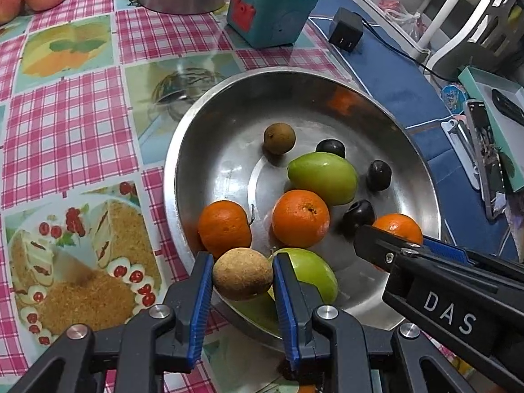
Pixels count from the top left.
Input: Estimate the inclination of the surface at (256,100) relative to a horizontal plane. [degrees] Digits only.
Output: 51
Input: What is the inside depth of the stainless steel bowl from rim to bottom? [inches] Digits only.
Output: 1.3
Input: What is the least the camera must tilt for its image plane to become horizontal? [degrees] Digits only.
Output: 28
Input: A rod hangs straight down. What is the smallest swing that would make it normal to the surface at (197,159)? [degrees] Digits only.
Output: 52
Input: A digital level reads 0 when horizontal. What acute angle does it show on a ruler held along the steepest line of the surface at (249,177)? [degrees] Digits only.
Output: 3
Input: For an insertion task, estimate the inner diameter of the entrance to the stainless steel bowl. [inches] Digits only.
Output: 8.3
